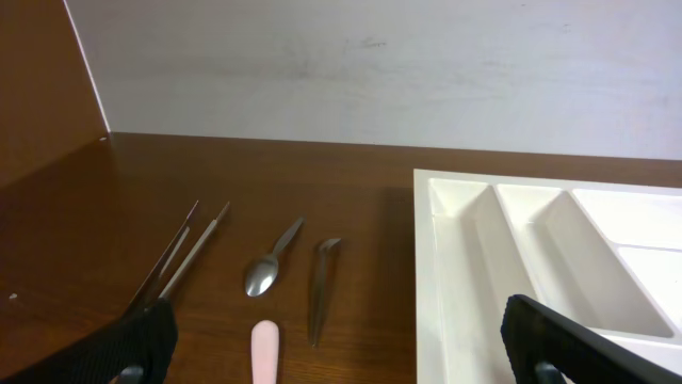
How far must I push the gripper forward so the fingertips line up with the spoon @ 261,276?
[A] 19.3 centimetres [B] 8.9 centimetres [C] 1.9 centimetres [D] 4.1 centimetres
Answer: [A] 19.3 centimetres
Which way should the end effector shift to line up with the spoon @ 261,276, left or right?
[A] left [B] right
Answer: [A] left
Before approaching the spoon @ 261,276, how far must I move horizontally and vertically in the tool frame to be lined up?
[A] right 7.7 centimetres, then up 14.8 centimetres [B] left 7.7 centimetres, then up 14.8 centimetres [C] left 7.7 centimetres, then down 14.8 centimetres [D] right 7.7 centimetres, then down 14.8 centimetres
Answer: [C] left 7.7 centimetres, then down 14.8 centimetres
